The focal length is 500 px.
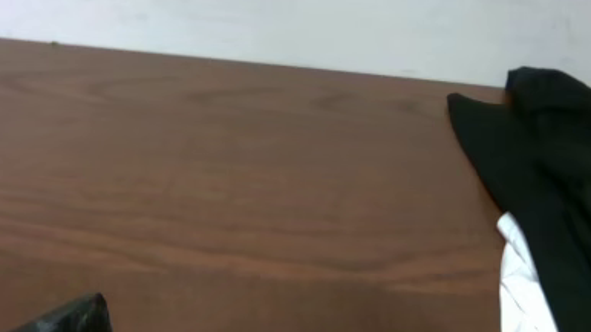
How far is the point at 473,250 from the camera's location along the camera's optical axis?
35.5cm

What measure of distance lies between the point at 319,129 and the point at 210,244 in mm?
180

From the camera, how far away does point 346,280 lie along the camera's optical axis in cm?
32.8

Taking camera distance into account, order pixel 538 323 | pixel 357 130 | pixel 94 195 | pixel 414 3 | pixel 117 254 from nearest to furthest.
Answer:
pixel 538 323, pixel 117 254, pixel 94 195, pixel 357 130, pixel 414 3

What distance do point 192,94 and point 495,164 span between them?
0.313 m

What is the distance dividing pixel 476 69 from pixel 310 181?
29.9 centimetres

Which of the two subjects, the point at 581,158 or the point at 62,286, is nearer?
the point at 62,286

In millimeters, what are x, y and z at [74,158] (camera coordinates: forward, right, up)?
(429, -179, 7)

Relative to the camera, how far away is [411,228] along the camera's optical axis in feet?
1.220

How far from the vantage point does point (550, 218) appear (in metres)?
0.366

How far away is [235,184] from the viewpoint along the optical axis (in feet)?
1.340

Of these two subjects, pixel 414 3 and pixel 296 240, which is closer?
pixel 296 240

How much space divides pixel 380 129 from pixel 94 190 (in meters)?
0.262

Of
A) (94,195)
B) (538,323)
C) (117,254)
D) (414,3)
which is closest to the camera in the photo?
(538,323)

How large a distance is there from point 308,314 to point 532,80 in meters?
0.398

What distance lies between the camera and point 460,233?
0.370 m

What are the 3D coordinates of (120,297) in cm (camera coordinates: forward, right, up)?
(31.2, -10.3, -7.9)

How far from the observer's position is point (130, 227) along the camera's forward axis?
1.193 ft

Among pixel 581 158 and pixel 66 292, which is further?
pixel 581 158

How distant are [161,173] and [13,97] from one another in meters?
0.201

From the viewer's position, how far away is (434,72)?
23.33 inches

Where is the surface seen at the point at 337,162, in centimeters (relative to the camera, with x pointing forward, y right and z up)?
(44.0, 3.9, 0.3)

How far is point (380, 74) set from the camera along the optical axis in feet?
1.974
